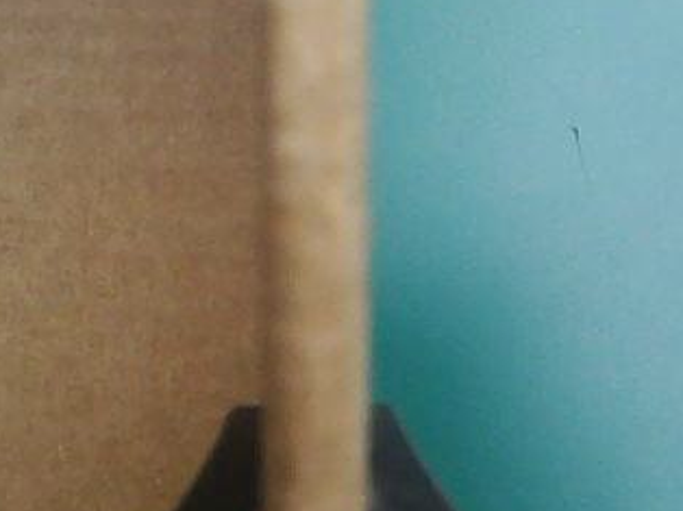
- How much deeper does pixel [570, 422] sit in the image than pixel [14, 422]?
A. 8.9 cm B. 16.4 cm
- B
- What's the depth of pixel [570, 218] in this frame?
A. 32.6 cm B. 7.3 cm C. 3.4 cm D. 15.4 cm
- A
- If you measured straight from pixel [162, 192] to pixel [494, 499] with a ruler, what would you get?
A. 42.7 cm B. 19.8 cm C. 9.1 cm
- B
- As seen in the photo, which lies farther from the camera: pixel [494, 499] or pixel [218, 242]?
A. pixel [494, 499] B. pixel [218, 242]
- A
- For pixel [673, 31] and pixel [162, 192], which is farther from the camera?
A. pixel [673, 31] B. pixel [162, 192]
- A
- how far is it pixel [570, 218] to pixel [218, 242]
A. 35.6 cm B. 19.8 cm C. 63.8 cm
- B
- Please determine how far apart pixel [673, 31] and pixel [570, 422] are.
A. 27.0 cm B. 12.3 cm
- B
